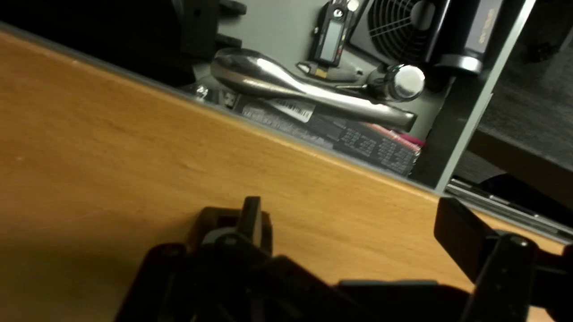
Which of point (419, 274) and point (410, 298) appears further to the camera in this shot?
point (419, 274)

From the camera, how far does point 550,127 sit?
132.2 centimetres

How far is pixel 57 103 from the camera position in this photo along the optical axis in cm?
19.8

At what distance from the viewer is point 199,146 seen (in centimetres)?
21.5

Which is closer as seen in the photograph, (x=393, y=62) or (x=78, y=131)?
(x=78, y=131)

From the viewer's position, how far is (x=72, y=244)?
0.715ft

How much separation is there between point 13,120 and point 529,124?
62.47 inches

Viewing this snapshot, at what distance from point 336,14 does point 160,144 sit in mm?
234

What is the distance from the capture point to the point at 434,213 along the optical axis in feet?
0.822

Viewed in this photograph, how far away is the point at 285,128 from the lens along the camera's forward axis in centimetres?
34.0

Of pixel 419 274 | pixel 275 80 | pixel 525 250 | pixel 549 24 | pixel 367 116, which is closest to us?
pixel 525 250

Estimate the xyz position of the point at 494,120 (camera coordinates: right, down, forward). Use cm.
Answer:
(80.7, -16.7, 128.4)

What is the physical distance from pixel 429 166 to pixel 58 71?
35.2 cm

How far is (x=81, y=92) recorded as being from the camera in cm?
19.9

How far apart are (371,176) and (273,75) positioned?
14.2 cm

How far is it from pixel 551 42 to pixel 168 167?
153.9 cm

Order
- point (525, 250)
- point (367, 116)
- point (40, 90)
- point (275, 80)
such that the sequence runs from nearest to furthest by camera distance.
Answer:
point (525, 250) < point (40, 90) < point (275, 80) < point (367, 116)

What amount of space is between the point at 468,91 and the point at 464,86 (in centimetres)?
1.2

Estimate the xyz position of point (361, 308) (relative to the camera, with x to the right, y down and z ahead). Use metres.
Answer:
(0.017, 0.034, 0.076)

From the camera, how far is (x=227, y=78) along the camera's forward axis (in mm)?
304

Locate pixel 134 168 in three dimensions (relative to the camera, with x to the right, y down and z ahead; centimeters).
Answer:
(-9.9, 0.4, 21.3)

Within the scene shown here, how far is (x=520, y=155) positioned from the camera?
70.6 centimetres

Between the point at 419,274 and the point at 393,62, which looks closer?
the point at 419,274
